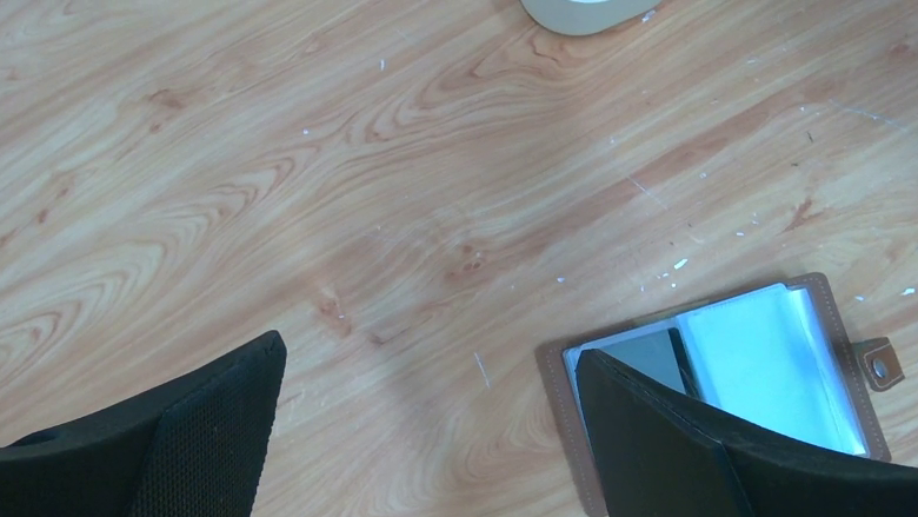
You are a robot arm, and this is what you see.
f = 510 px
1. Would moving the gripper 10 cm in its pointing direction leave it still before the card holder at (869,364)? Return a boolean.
False
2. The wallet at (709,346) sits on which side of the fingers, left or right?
Right
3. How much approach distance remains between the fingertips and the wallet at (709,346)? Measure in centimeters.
7.7 cm
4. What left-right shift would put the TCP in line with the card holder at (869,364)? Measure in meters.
Right 0.226 m
